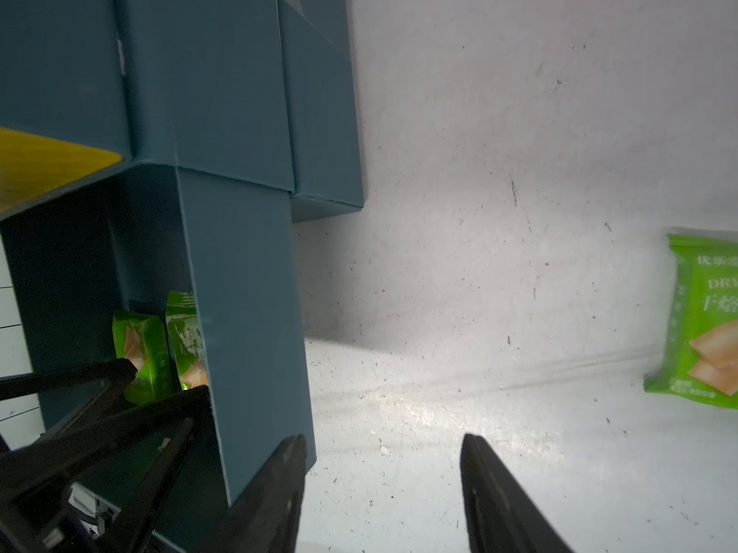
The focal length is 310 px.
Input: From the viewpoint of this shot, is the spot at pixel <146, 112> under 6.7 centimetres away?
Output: No
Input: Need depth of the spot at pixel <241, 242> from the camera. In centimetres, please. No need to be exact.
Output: 13 centimetres
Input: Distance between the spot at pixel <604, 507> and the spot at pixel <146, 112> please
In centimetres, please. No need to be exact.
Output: 28 centimetres
